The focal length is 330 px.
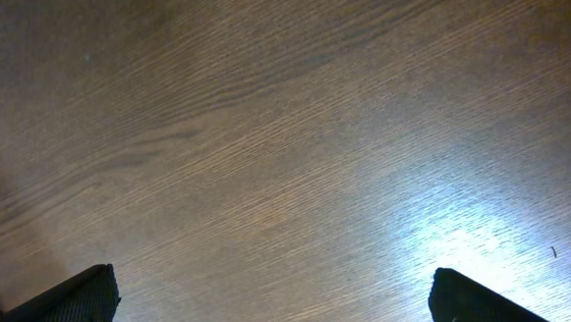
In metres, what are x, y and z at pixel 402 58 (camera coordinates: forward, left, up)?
(0.258, -0.090, 0.079)

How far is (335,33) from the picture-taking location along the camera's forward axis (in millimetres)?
255

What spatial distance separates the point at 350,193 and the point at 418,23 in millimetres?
141

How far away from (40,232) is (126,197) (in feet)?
0.30

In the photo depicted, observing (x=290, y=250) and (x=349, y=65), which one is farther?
(x=290, y=250)

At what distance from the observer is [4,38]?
0.854ft

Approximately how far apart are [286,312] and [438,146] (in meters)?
0.20

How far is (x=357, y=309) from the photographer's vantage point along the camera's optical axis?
298mm

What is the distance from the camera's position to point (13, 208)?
287 millimetres

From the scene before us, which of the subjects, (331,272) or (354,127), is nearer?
(354,127)

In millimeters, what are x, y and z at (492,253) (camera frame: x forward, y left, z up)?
(286, -175, -78)

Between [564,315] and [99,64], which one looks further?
[564,315]

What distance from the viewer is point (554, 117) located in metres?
0.26

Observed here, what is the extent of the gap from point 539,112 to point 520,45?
54 millimetres

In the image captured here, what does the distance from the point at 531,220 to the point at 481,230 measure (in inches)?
1.59

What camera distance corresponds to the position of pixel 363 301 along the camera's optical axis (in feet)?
0.97

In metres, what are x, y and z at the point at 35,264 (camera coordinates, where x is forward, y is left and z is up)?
(0.296, 0.235, -0.097)

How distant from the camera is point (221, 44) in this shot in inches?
10.15

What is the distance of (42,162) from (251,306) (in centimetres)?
22.6

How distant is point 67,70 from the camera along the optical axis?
0.26 metres

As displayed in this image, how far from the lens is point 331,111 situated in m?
0.27
